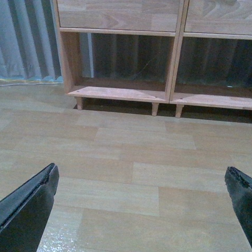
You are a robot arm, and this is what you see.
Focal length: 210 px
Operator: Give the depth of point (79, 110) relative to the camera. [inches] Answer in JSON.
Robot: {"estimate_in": 49.3}
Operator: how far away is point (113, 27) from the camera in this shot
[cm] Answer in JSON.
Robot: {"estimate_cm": 101.1}
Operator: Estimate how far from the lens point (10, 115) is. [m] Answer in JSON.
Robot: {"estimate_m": 1.170}
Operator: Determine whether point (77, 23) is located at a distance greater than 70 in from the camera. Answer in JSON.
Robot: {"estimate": false}
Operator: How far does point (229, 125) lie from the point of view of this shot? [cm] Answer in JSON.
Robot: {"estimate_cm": 115.3}
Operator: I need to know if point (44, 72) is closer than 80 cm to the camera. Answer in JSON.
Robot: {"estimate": false}
